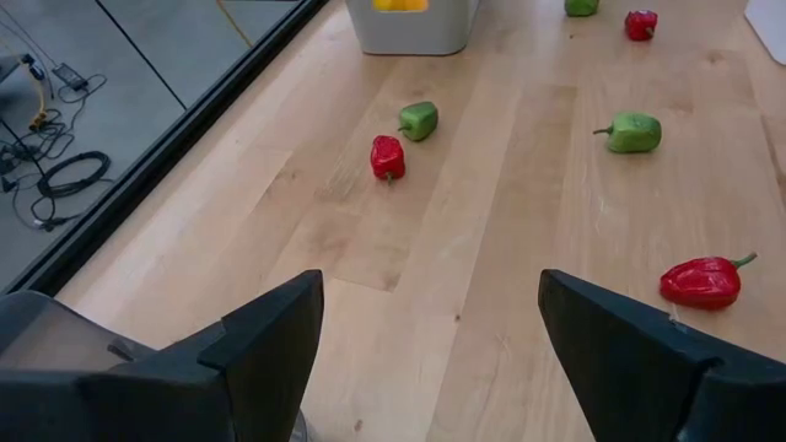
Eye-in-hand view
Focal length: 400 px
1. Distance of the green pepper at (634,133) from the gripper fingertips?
27.0 centimeters
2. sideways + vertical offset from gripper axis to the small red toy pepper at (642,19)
23.6 centimeters to the right, 11.6 centimeters up
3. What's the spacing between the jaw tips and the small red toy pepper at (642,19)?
43.6 centimeters
